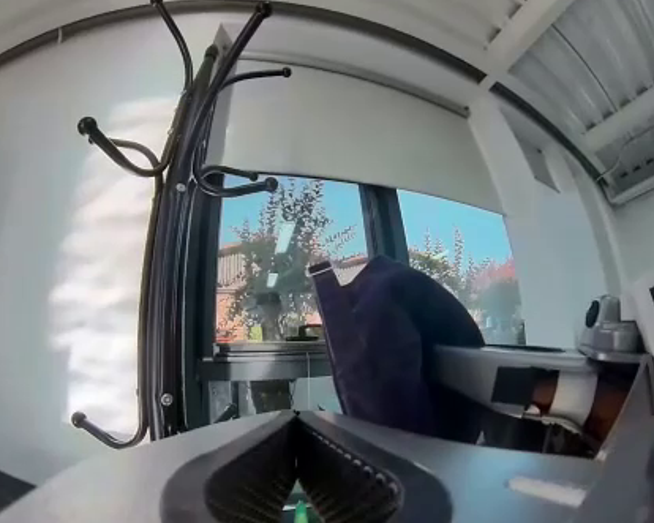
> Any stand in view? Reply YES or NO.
YES
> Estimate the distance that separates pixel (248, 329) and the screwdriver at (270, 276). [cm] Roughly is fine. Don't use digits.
not in frame
